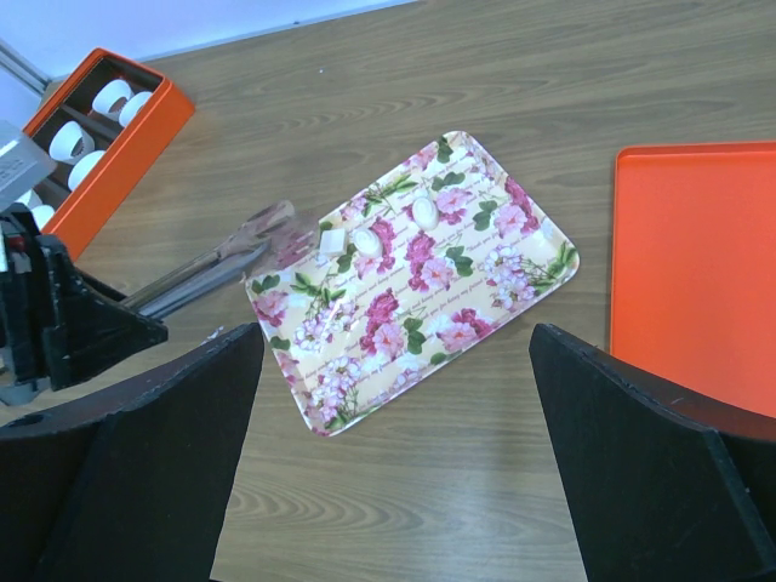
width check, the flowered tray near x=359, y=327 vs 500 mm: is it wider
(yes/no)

No.

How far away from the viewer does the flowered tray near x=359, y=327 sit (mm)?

Around 475 mm.

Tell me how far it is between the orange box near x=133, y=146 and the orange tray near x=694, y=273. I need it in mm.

That's roughly 679 mm.

